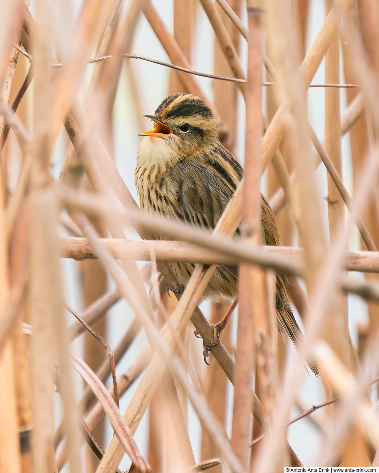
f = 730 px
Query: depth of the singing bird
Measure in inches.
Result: about 11.0 inches
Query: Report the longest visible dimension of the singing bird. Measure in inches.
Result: about 4.6 inches
